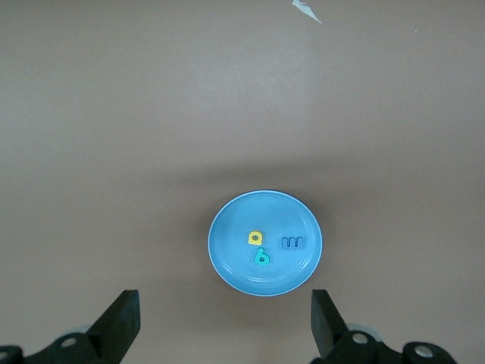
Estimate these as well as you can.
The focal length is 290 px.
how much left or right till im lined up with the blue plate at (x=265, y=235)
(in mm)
right: 47 millimeters
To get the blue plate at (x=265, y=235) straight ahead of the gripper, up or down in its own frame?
down
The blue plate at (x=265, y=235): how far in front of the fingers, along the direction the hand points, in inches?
14.0 inches
